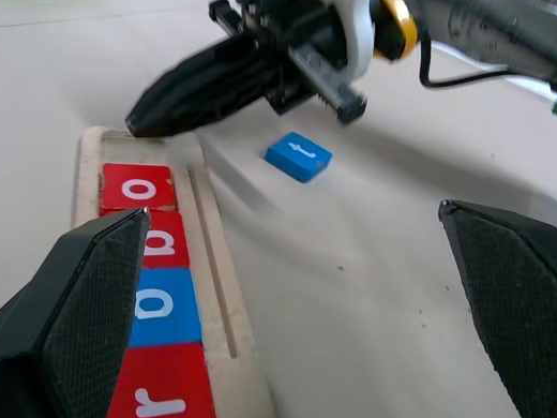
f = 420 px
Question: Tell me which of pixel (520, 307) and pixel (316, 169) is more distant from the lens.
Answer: It would be pixel (316, 169).

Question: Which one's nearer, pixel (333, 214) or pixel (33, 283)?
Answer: Pixel (33, 283) is closest.

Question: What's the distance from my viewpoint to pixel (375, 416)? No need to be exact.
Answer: Looks like 0.15 m.

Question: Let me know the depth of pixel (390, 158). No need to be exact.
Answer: About 0.29 m.

